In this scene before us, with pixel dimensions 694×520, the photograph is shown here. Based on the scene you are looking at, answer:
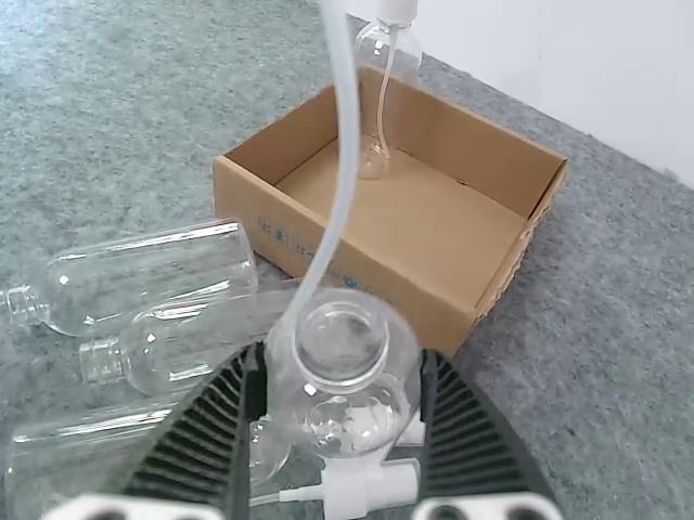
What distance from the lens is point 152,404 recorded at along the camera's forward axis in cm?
22.1

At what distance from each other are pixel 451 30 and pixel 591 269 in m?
0.269

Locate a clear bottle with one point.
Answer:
(345, 363)

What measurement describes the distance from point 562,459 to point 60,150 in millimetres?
348

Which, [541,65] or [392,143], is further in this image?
[541,65]

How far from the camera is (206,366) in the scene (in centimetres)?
23.7

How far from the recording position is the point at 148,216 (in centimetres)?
29.5

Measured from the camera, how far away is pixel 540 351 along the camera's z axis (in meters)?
0.280

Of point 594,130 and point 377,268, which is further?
point 594,130

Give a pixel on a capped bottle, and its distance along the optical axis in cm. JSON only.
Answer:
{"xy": [386, 48], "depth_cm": 28.5}

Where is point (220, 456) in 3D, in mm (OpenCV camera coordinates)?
(-25, 36, 89)

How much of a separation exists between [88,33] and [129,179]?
192 millimetres

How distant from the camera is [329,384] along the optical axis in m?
0.120

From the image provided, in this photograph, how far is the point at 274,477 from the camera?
8.32 inches

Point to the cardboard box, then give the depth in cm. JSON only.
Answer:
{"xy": [434, 221], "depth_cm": 33.2}

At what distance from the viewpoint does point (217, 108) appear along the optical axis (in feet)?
1.232

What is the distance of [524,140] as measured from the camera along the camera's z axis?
31.7cm

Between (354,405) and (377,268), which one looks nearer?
(354,405)

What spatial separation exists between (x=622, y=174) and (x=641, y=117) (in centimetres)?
5.0

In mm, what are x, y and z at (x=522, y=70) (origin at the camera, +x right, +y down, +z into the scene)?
(150, -173, 447)
